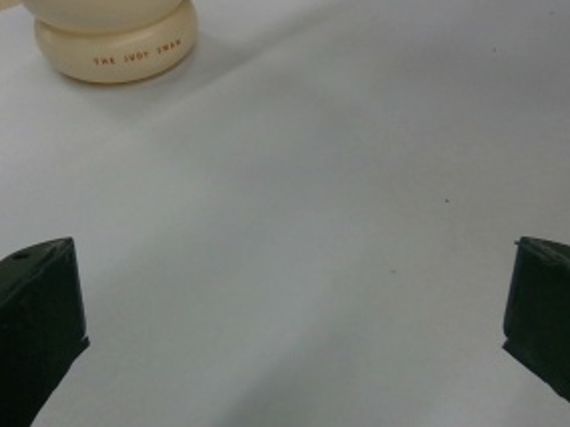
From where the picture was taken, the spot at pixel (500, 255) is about 201 millimeters away.
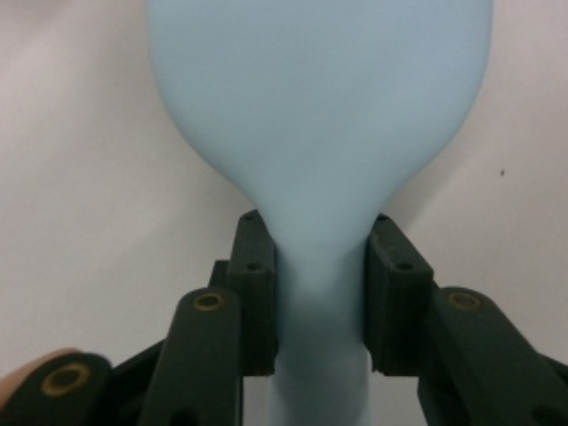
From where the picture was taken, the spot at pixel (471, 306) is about 67 millimeters away.
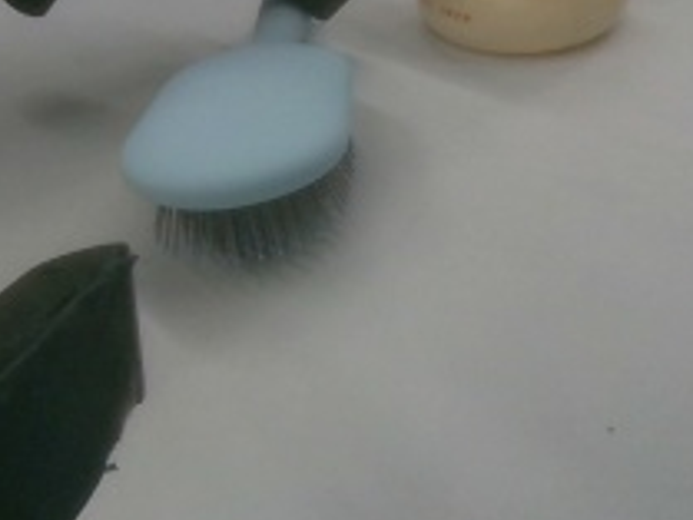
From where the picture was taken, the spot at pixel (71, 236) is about 256 millimeters away.
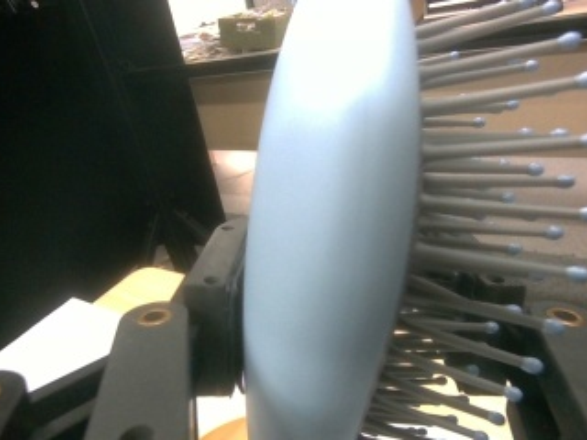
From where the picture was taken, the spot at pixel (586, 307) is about 1142 millimeters away.
